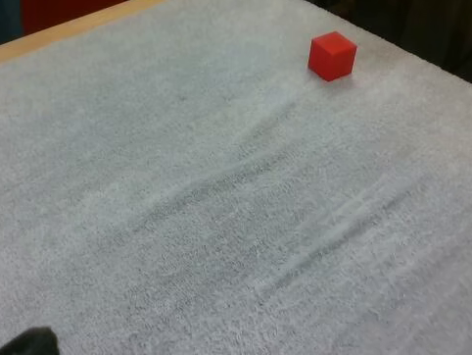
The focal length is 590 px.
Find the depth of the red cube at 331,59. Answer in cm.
Roughly 68.9cm.

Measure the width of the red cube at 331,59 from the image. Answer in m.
My estimate is 0.052m.

